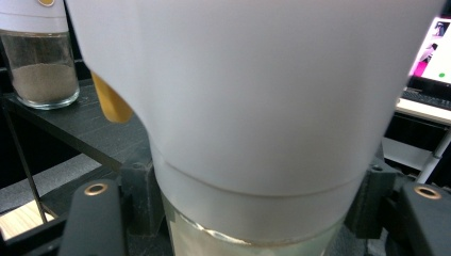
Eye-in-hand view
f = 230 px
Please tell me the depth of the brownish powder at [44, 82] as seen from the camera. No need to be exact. Close to 24 cm.
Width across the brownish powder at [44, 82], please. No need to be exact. The brownish powder at [44, 82]: about 4 cm.
